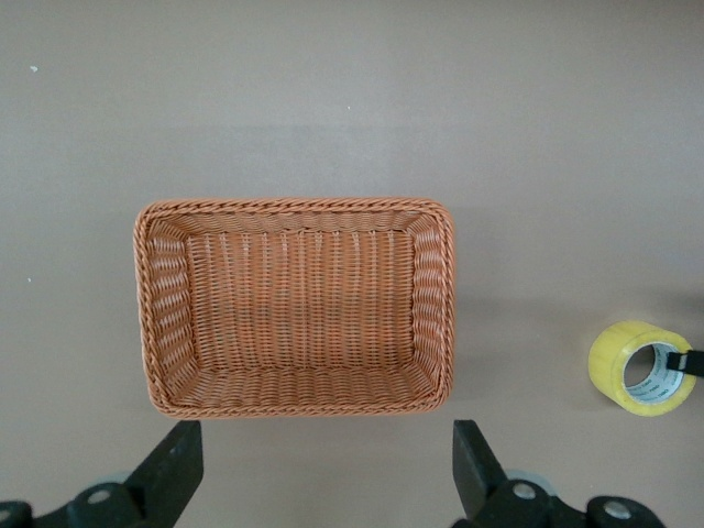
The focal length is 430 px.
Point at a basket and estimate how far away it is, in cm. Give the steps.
Pixel: (295, 206)
Edge pixels: (138, 310), (454, 305)
Size in pixels = sqrt((454 - 138)^2 + (310 - 305)^2) = 316 px
Real size ≈ 32.5 cm
Depth = focal length * real size / size in pixels = 430 * 32.5 / 316 = 44.2 cm
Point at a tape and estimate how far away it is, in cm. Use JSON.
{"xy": [640, 369], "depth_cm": 56.0}
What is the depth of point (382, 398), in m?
0.476
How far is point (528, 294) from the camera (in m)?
0.543
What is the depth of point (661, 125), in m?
0.516
